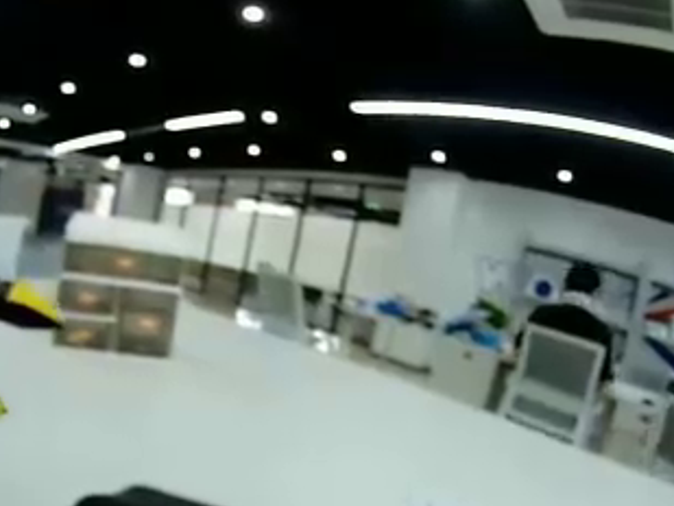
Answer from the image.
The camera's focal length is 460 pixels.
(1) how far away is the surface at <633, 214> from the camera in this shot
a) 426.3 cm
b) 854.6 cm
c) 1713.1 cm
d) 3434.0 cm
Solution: a
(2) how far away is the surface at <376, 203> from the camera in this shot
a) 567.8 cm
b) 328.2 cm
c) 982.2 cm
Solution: a
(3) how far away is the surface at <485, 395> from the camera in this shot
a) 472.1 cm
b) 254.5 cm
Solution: b
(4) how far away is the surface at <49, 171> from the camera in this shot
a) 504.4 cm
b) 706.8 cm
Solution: a
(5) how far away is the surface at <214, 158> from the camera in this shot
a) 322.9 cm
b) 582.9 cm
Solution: b
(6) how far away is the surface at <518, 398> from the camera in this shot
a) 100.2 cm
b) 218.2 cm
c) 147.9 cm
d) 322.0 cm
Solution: b
